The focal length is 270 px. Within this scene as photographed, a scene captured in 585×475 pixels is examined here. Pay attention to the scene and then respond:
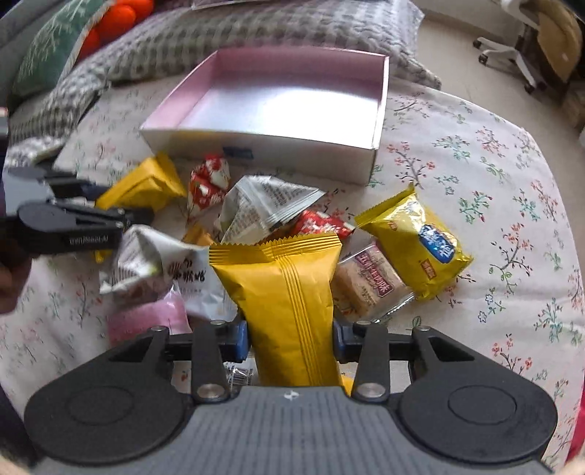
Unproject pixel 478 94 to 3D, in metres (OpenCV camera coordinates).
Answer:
(0.802, -0.657, 0.809)

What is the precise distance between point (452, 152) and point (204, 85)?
335 millimetres

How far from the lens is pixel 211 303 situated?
7.03 inches

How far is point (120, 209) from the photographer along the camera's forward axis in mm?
202

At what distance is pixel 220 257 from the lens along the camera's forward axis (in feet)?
0.42

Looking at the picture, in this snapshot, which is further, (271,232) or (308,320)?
(271,232)

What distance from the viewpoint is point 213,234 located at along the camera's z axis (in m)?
0.23

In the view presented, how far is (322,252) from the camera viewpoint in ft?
0.43

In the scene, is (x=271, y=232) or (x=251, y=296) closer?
(x=251, y=296)

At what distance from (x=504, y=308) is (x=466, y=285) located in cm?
4.6

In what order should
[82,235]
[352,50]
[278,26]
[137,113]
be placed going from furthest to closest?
1. [137,113]
2. [278,26]
3. [352,50]
4. [82,235]

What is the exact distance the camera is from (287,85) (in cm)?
31.4

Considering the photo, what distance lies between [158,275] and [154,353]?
0.12 m

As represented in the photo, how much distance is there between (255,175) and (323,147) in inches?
2.96

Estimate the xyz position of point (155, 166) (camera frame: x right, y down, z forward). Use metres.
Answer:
(-0.129, -0.080, 0.232)

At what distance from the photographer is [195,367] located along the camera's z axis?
0.216 feet

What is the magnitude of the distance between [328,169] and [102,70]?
0.54m

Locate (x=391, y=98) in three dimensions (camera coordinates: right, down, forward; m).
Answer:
(0.129, -0.193, 0.294)

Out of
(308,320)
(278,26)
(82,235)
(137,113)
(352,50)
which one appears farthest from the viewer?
(137,113)

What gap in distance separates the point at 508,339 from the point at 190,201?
302 millimetres

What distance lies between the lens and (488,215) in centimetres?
21.5

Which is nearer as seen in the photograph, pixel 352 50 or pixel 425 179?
pixel 425 179

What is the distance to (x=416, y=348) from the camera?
0.08 m
